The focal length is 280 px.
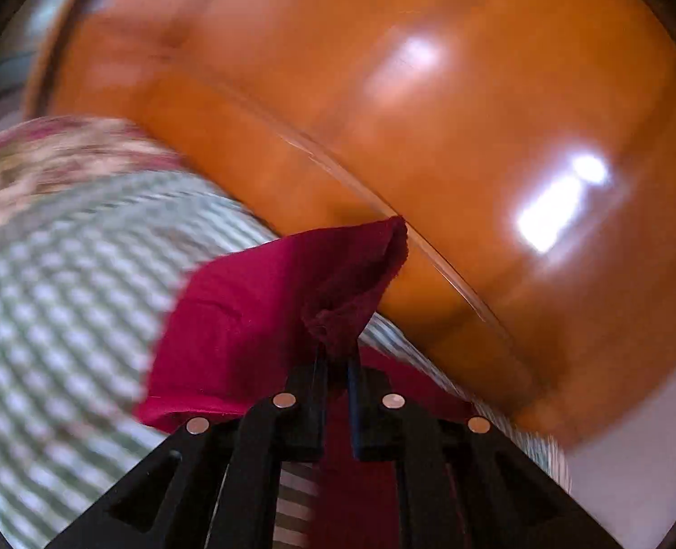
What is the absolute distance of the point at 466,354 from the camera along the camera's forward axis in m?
0.549

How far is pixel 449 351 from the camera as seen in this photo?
55.1 centimetres

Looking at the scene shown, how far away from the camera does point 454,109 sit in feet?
1.018

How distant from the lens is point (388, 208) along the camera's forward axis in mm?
417

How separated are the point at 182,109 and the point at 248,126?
5.59 inches

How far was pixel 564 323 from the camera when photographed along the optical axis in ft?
1.504

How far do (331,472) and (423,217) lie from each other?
1.216ft

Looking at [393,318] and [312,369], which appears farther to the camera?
[393,318]

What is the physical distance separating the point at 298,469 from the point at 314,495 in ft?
0.105

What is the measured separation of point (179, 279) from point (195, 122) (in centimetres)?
30.1

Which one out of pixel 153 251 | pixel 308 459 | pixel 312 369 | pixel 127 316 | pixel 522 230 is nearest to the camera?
pixel 308 459

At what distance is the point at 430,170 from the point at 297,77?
0.239m

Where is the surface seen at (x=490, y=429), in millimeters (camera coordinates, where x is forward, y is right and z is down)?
(60, 43, 43)

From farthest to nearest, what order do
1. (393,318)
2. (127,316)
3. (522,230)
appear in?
(393,318)
(522,230)
(127,316)

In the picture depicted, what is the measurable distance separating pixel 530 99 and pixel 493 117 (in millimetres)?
74

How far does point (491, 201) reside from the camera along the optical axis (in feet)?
1.216

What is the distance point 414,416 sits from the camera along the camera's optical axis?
0.070 metres

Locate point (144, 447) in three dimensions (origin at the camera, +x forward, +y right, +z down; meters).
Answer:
(0.138, -0.143, 0.128)

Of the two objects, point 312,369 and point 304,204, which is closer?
point 312,369

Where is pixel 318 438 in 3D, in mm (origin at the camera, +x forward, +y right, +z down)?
(67, -5, 45)

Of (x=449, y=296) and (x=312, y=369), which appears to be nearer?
(x=312, y=369)

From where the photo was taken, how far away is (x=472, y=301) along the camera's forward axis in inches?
18.88

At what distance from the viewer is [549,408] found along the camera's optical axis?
2.059 ft
